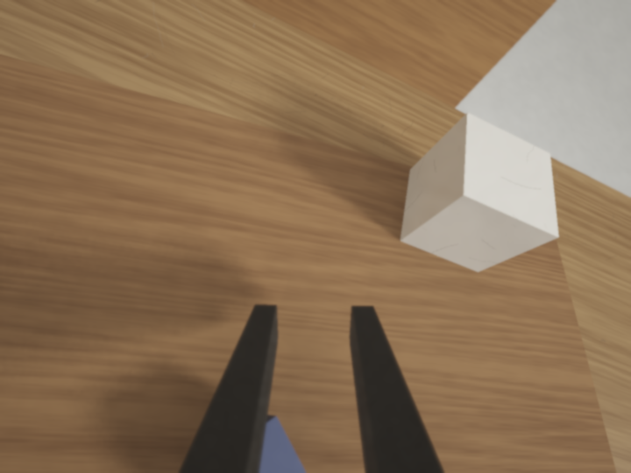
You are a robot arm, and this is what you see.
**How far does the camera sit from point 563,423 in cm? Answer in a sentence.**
Point 563,423 sits 13.6 centimeters from the camera.

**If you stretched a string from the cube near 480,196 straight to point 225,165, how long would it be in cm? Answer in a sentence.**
Taking depth into account, the cube near 480,196 and point 225,165 are 8.7 centimeters apart.

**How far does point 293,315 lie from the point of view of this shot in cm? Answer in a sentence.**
In camera coordinates, point 293,315 has a depth of 11.8 centimeters.

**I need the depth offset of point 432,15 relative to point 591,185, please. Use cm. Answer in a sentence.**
Compared with point 591,185, point 432,15 is farther from the lens by 26.0 centimeters.

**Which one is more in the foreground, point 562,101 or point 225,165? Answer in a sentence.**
In the depth comparison of point 562,101 and point 225,165, the closer one is point 225,165.

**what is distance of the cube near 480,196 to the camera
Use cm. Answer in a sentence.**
The camera depth at the cube near 480,196 is 11.4 centimeters.

